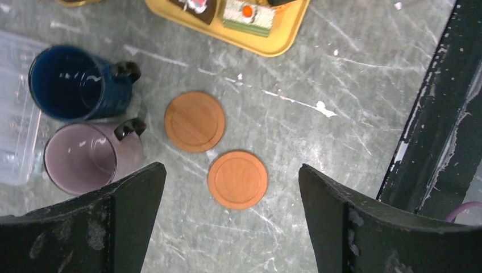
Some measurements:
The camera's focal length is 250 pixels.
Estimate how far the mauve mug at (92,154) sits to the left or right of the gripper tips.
That's 0.215 m to the left.

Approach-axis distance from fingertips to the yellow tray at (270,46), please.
That'd be 0.244 m.

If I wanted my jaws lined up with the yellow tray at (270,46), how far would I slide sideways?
Approximately 0.047 m to the right.

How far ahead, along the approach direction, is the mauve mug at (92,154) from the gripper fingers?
0.127 m forward.

